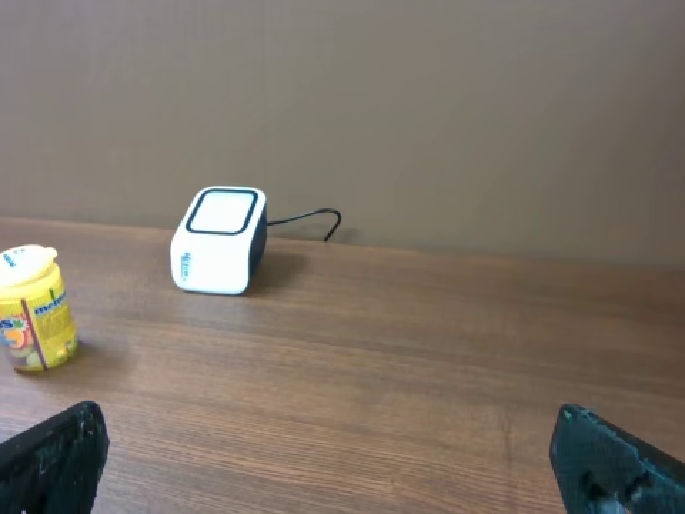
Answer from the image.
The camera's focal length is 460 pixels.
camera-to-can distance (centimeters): 36.2
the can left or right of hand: left
